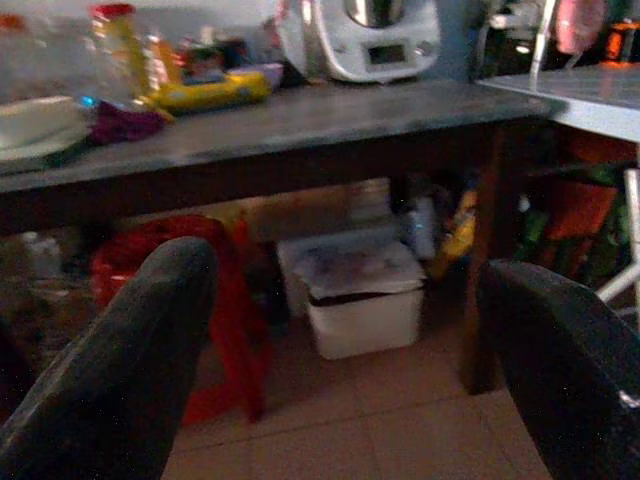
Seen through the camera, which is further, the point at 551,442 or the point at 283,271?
the point at 283,271

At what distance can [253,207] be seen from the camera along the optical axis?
3.647 ft

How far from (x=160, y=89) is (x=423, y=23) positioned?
0.611 metres

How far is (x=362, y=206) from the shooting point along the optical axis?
120.8 centimetres

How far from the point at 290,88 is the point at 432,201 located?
51.6 centimetres

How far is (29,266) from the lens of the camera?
105.9cm

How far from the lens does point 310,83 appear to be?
41.26 inches

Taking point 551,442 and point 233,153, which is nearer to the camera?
point 551,442

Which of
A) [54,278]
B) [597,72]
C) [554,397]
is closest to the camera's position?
[554,397]

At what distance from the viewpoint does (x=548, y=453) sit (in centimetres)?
7.3

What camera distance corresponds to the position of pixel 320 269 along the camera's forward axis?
3.510ft

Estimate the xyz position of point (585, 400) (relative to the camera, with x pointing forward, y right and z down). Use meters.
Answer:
(0.062, 0.041, 0.025)

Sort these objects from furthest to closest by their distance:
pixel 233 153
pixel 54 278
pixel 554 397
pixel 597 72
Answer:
pixel 54 278, pixel 597 72, pixel 233 153, pixel 554 397

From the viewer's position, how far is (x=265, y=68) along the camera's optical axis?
3.323 feet

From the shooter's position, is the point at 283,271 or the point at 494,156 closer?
the point at 494,156

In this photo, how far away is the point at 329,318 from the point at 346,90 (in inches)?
21.66

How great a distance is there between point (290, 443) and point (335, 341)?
0.274 meters

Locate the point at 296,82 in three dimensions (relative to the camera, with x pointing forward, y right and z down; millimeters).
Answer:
(1064, -72, -417)

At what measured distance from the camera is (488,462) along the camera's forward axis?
0.852 metres

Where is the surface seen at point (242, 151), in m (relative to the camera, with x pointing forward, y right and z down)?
(0.581, -0.117, -0.128)

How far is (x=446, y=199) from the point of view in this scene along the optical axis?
3.760ft

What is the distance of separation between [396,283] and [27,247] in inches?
37.85

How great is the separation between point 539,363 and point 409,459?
3.050 feet
